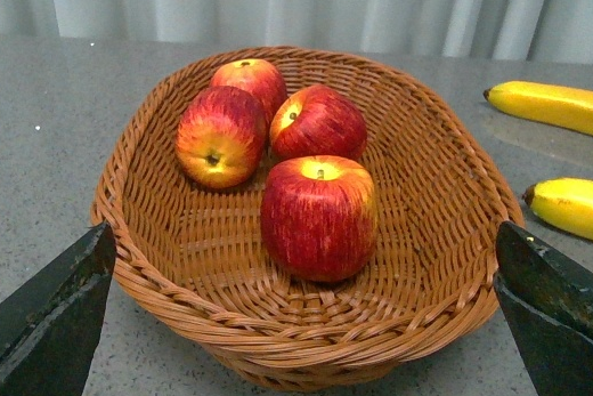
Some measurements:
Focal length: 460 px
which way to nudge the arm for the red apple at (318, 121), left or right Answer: right
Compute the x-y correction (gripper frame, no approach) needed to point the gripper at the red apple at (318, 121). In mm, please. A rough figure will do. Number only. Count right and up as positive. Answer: (34, -79)
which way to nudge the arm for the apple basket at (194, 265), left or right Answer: left
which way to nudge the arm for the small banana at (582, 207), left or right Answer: right
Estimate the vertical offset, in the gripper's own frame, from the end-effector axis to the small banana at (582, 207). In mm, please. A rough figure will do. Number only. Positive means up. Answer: -130
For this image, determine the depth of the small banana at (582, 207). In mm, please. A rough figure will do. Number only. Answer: 312
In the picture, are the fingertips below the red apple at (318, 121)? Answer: yes
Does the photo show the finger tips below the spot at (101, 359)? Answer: no
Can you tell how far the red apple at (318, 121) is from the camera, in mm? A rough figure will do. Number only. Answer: 313
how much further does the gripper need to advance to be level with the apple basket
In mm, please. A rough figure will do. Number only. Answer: 119
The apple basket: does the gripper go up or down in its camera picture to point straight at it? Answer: down
